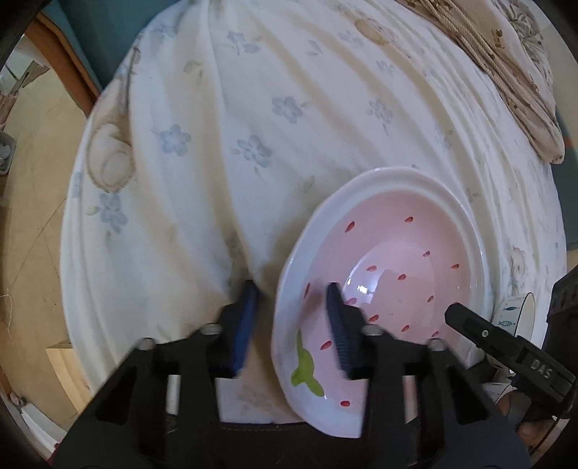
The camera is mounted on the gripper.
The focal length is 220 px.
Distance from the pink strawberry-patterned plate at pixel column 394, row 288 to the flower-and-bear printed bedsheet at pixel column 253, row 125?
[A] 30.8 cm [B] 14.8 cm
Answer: [B]
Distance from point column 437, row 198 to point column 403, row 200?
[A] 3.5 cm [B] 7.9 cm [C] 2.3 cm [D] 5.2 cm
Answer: [A]
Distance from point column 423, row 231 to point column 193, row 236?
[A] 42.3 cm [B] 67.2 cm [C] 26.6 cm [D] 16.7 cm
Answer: [D]
